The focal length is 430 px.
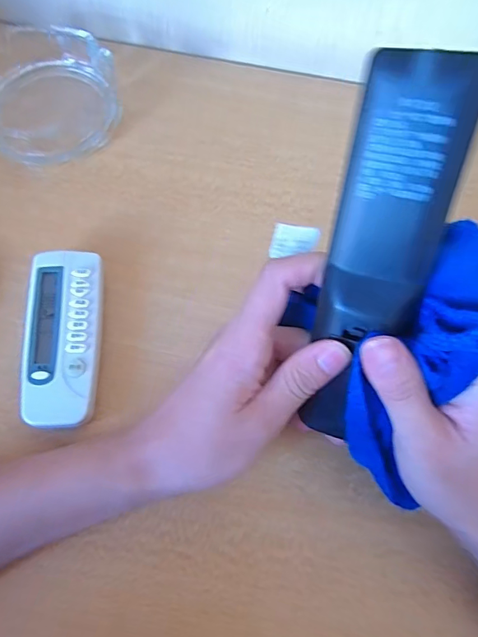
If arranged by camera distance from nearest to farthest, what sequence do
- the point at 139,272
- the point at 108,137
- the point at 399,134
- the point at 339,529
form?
the point at 399,134 < the point at 339,529 < the point at 139,272 < the point at 108,137

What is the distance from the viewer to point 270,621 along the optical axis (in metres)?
0.23

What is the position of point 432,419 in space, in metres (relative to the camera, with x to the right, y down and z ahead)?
(0.088, 0.046, 0.200)

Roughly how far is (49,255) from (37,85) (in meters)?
0.18

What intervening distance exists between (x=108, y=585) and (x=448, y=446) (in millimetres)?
196

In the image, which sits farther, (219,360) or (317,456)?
(317,456)

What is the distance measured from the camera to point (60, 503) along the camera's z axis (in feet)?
0.66

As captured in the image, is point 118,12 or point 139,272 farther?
point 118,12

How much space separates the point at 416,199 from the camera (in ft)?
0.60

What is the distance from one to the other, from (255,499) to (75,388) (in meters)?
0.13

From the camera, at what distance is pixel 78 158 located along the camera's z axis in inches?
13.31

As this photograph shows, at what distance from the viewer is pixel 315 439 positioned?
274 millimetres

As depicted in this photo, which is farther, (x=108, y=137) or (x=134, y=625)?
(x=108, y=137)

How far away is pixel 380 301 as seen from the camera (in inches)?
7.92

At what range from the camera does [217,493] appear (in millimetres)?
258

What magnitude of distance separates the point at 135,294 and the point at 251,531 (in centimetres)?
17.1

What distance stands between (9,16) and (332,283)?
38.2 centimetres

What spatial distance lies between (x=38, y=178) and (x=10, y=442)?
0.646 ft

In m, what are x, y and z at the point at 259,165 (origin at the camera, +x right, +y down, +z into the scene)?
(0.015, -0.121, 0.353)

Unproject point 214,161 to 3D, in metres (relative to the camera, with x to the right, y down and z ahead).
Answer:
(-0.020, -0.125, 0.351)

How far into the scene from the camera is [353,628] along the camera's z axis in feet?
0.78

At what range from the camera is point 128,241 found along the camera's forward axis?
12.53 inches

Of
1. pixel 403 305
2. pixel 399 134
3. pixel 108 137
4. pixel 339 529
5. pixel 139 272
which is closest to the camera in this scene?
pixel 399 134
